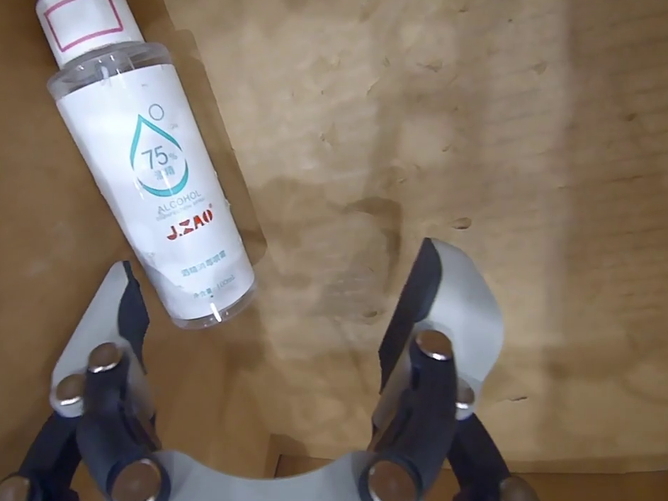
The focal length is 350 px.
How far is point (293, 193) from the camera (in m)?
0.14
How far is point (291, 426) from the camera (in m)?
0.22
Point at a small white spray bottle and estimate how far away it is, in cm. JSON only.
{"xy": [119, 96], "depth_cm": 10.7}
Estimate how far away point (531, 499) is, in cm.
6.4
